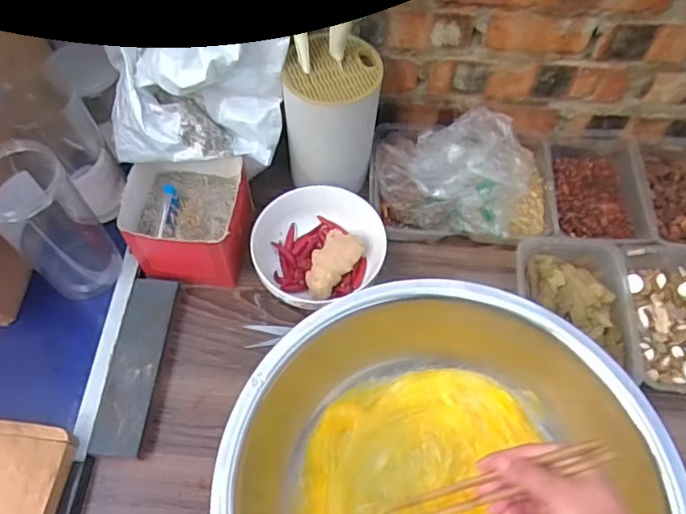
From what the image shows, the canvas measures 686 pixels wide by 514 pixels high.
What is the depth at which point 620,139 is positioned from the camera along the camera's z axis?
0.734m

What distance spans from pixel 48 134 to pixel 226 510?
41.4 cm

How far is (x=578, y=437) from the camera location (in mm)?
552

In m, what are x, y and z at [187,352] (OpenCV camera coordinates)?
(-0.179, 0.110, 0.633)

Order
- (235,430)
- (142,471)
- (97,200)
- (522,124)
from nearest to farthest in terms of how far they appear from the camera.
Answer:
1. (235,430)
2. (142,471)
3. (97,200)
4. (522,124)

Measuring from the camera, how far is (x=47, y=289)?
65.1 cm

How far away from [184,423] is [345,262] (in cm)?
25.1

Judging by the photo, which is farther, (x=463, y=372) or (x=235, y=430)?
(x=463, y=372)

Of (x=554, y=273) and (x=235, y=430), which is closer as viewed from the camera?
(x=235, y=430)

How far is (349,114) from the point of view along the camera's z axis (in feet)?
2.052

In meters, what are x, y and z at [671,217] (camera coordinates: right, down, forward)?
(0.407, -0.049, 0.707)

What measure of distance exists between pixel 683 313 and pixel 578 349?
0.209 meters

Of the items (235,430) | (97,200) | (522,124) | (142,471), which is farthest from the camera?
(522,124)

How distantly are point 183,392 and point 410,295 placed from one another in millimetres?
278

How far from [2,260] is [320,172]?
37.7cm

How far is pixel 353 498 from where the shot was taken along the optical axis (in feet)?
1.801

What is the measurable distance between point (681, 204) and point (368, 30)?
0.450 m

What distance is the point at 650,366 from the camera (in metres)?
0.621

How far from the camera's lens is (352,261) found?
2.112ft

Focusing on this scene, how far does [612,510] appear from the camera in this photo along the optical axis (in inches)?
15.83

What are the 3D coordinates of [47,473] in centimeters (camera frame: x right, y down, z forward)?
(-28.2, 20.6, 51.8)

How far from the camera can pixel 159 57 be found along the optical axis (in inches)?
21.69

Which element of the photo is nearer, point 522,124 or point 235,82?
point 235,82
